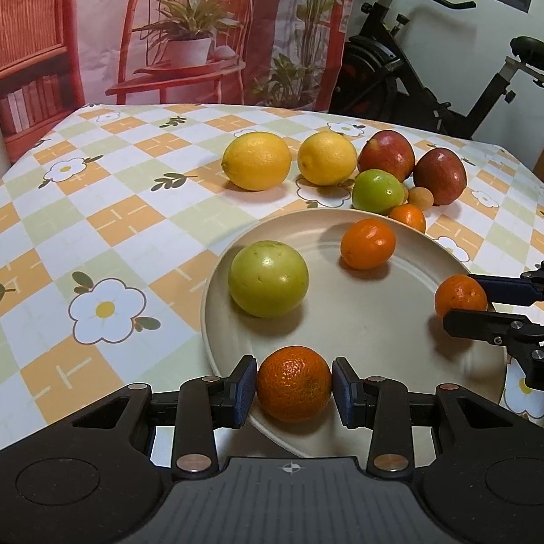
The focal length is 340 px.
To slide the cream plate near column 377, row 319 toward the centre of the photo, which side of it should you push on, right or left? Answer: right
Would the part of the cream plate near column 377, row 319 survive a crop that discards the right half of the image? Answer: no
